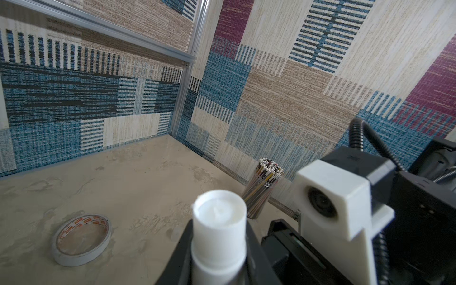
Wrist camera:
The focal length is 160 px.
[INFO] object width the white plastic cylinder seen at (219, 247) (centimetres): 2.1
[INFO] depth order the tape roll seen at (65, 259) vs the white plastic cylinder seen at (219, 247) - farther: tape roll
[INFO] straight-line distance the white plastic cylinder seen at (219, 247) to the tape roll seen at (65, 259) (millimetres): 391
